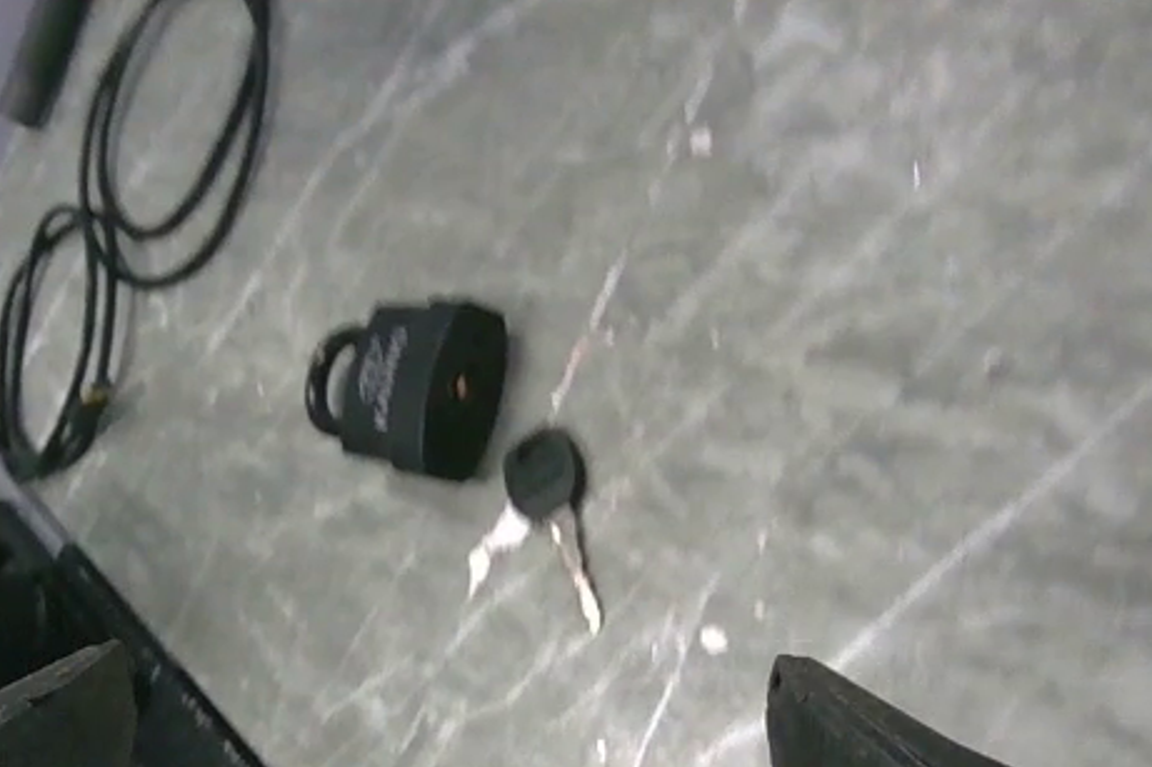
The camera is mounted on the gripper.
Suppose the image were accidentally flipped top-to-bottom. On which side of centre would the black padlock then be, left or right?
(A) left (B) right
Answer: (A) left
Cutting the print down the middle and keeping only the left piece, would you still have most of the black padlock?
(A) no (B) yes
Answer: (B) yes
